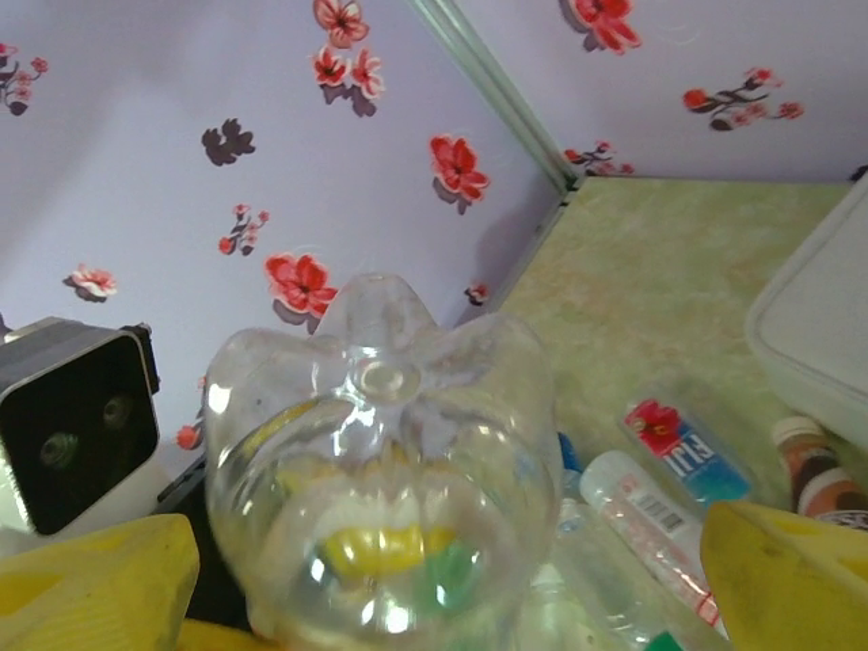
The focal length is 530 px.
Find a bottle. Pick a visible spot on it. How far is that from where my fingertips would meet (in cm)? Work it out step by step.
Where the fingertips would meet: at (447, 533), depth ≈ 9.3 cm
Bottle: at (827, 495), depth ≈ 35.2 cm
Forward = object depth - fingertip depth = 35.2 - 9.3 = 25.9 cm
Right of the fingertips ≈ 26.1 cm
Down from the fingertips ≈ 7.8 cm
Straight-line distance = √(forward² + right² + down²) = √(25.9² + 26.1² + 7.8²) = 37.6 cm
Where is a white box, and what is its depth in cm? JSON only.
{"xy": [806, 326], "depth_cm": 37.8}
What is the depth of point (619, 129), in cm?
67.6
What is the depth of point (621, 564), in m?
0.44
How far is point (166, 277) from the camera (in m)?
0.59
